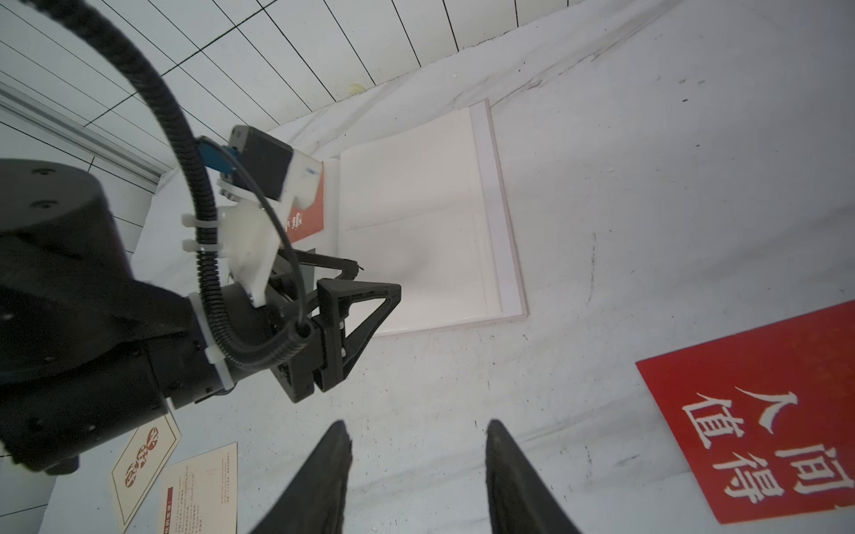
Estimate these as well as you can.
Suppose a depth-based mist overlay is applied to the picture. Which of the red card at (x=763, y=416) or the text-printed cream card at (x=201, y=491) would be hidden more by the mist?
the text-printed cream card
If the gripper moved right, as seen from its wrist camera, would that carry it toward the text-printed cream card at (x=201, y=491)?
no
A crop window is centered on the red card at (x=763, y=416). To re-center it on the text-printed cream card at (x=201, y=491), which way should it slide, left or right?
left
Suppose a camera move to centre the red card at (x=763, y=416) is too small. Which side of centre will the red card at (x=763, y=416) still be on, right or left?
right
